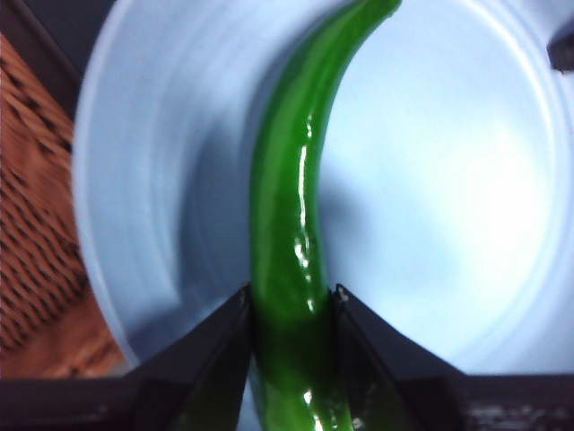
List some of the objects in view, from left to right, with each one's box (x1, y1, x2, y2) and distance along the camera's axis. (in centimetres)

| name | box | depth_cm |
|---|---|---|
| brown woven basket | [0, 36, 122, 377] | 19.8 |
| light blue plate | [74, 0, 574, 373] | 18.7 |

